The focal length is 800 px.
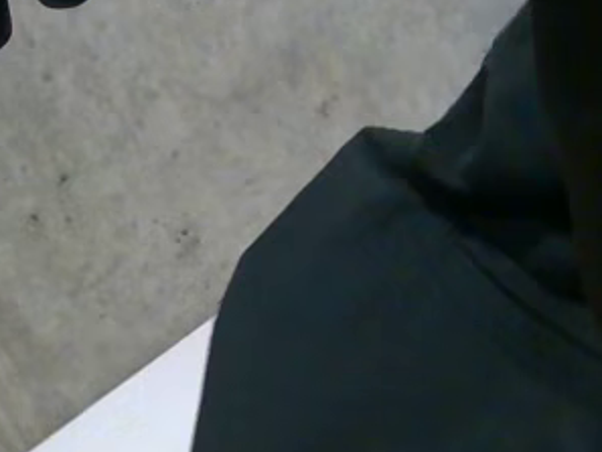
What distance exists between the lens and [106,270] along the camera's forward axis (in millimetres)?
633

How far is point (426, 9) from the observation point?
0.891 metres

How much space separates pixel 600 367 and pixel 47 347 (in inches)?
17.54

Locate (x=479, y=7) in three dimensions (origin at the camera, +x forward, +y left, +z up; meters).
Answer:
(0.950, -0.200, 0.248)

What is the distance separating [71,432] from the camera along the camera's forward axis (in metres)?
0.582

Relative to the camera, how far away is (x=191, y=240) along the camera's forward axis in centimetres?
68.8

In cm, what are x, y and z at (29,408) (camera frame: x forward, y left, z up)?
(58.7, 20.9, -14.0)

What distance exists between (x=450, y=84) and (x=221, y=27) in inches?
12.16

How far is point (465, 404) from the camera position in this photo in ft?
0.872

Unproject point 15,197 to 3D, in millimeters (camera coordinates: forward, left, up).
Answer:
(587, 216, 22)

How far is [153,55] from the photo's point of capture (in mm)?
669

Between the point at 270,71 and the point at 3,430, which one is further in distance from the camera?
the point at 270,71

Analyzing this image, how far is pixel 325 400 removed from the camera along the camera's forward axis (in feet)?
0.884

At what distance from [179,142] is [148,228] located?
0.079m

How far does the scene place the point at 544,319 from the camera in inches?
10.82

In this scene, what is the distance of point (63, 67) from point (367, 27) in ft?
1.116

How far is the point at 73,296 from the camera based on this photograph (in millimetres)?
615

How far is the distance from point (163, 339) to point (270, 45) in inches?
11.39

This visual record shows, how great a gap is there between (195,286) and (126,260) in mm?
71
